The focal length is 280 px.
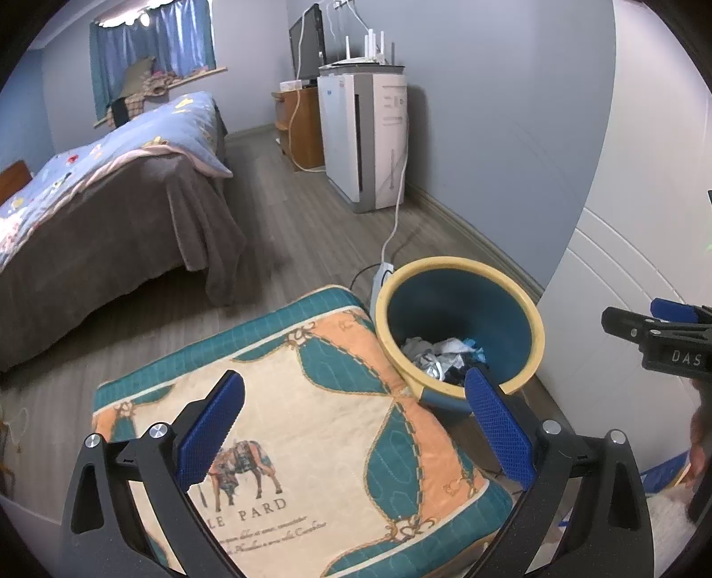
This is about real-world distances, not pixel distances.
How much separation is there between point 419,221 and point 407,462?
0.929 m

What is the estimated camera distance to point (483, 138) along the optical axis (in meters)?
0.667

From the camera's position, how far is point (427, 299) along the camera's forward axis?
0.493 metres

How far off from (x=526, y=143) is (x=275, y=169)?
145.2cm

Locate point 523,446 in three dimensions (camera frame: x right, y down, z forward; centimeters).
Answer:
(4.9, 4.6, 5.9)

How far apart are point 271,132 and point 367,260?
242.2cm

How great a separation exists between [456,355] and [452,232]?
60.4cm

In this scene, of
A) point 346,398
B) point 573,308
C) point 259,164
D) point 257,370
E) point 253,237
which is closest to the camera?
point 346,398

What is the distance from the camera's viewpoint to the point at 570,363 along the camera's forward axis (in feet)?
1.424

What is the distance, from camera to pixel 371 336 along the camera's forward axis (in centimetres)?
38.7

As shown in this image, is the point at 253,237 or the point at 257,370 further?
the point at 253,237

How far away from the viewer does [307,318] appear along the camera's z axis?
0.407 meters

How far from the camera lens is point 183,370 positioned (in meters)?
0.345

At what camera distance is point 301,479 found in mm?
255

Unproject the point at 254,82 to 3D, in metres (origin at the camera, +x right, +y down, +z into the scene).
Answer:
(-1.106, -2.257, 2.221)

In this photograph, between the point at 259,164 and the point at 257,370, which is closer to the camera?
the point at 257,370

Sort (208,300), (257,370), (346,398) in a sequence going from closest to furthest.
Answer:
(346,398) < (257,370) < (208,300)

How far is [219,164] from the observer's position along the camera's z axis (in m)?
0.656

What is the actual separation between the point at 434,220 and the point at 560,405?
80.7cm

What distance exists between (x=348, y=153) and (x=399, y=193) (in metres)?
0.277

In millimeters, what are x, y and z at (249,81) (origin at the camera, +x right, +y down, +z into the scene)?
(-1152, -2257, 2198)

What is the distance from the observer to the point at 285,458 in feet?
0.896

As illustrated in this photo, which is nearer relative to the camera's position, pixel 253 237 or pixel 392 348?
pixel 392 348
